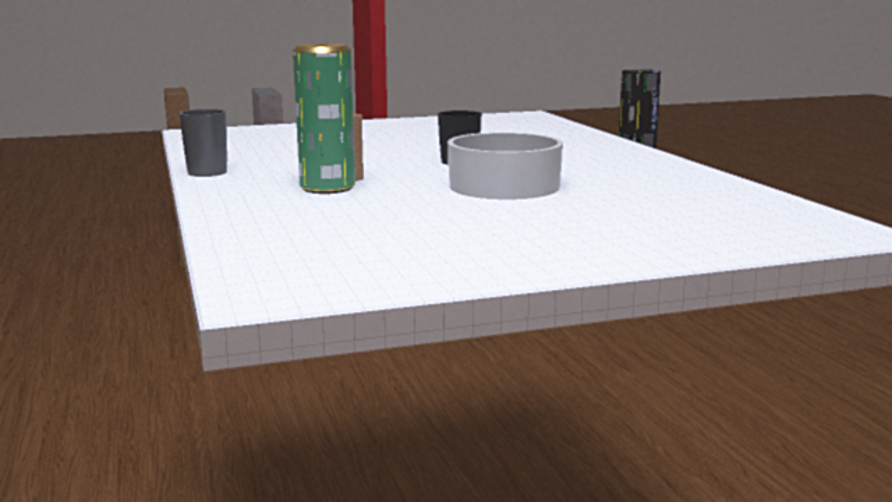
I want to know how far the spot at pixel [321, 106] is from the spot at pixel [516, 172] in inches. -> 7.3 inches
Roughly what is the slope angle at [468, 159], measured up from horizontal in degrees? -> 89°
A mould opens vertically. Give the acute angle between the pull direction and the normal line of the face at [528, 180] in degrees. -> 87°
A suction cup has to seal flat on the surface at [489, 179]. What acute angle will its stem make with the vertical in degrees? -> 88°
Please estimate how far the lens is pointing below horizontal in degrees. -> 17°
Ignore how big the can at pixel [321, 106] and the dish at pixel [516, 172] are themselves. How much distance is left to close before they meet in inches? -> 3.5 inches
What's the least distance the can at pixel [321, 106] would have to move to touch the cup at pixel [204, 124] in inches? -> 4.1 inches
